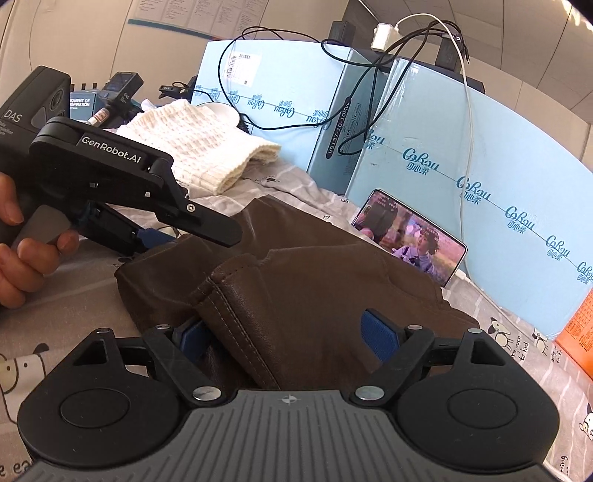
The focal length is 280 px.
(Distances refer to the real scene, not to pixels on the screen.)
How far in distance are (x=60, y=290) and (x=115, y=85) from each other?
468 mm

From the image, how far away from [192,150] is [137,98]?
171.7 centimetres

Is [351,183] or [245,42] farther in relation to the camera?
[245,42]

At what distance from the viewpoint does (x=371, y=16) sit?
268.3cm

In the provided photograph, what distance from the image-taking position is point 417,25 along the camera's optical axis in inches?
96.30

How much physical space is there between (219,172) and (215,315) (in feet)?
0.911

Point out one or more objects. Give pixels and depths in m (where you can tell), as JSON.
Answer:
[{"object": "folded white knit garment", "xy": [200, 145], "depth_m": 0.395}, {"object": "folded brown leather-like garment", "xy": [304, 274]}, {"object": "orange box", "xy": [578, 326]}, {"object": "phone", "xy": [407, 237], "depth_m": 0.350}]

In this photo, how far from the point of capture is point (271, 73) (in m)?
0.460

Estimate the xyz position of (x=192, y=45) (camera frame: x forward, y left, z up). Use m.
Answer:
(1.573, 0.717, 1.503)

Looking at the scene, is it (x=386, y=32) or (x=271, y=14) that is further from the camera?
(x=271, y=14)

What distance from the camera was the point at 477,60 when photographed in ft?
8.039

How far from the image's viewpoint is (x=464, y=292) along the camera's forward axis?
1.038 ft

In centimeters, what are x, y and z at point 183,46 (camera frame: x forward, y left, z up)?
(153.3, 76.8, 147.3)

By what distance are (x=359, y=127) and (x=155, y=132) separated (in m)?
0.362

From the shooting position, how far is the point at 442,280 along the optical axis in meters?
0.323

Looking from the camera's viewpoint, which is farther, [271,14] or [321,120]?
[271,14]

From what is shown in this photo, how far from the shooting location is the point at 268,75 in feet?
1.531

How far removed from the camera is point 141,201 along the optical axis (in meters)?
0.131
